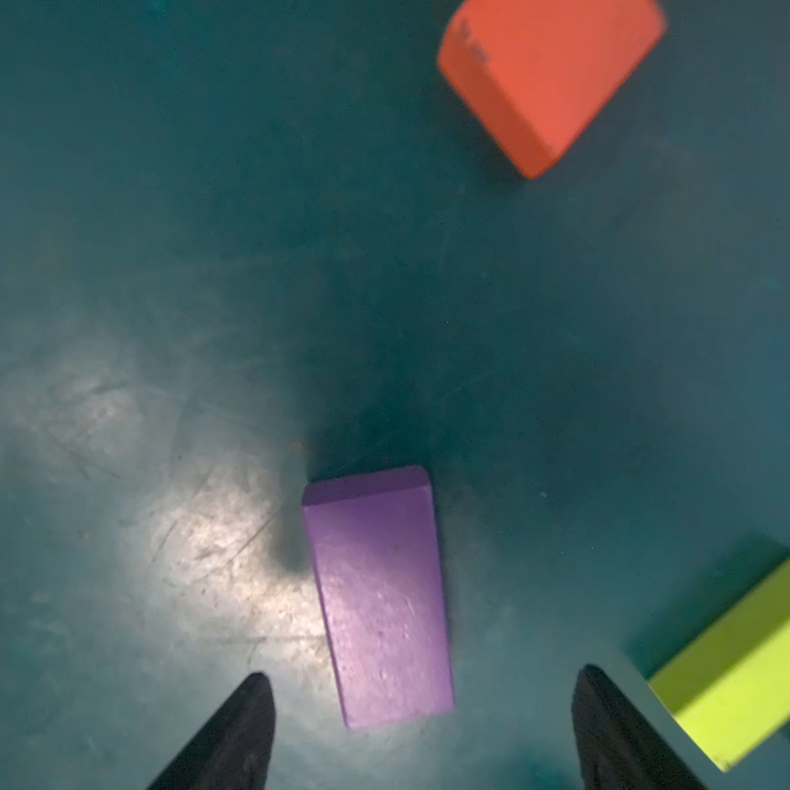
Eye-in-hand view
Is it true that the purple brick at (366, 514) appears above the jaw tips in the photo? yes
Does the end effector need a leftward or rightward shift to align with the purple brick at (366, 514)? left
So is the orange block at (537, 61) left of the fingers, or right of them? right
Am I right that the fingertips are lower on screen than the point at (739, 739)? no
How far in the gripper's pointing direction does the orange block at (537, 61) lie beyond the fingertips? 4cm
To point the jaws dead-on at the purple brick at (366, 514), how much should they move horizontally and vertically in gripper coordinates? left: 1cm / up: 3cm
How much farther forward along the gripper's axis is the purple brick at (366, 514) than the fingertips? 2cm
